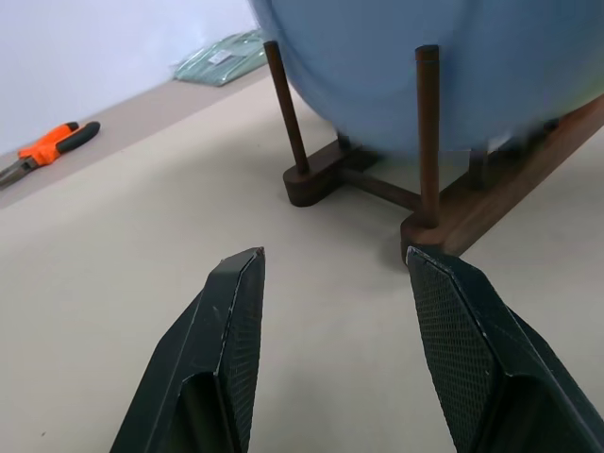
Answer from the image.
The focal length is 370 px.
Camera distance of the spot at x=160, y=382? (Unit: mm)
~60 millimeters
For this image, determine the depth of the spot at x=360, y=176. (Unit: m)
~0.232 meters
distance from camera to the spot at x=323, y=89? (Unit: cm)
~18.9 centimeters
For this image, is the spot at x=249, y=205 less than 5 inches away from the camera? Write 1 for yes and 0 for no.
0
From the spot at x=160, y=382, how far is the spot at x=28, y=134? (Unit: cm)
~57.7 centimeters
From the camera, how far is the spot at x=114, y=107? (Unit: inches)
~21.8 inches
